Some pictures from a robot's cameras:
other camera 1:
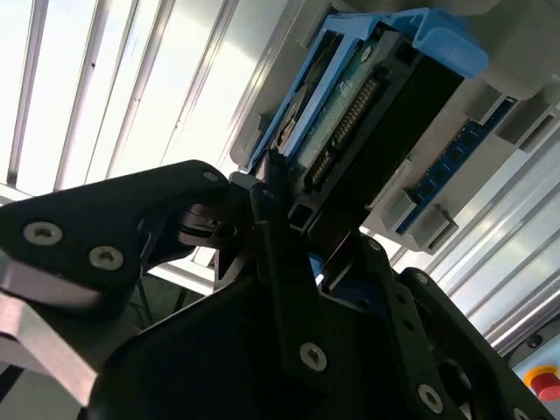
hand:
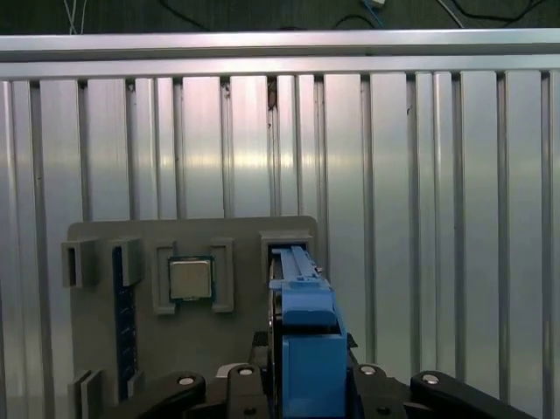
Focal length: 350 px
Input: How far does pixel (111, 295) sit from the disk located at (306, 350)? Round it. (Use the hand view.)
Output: roughly 20 cm
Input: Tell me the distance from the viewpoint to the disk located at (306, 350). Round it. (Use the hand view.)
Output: roughly 11 cm
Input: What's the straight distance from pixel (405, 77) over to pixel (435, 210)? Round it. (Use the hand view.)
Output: roughly 12 cm
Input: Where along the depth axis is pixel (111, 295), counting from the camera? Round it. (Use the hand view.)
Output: roughly 26 cm
